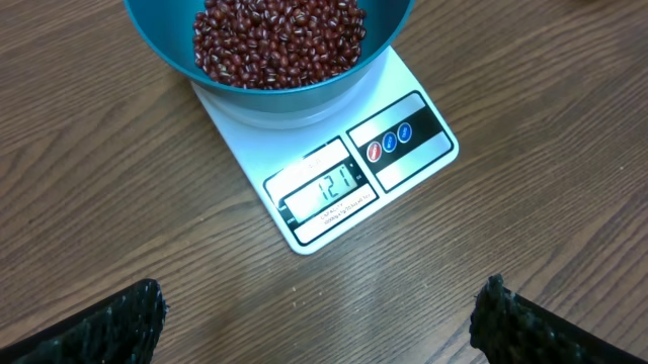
### From the wrist camera view, is the scale seen at (425,152) on the gripper's left side? Yes or no?
No.

### In the direction the fingers point, how far is the scale seen at (425,152) ahead of the jaws (mm)?
165

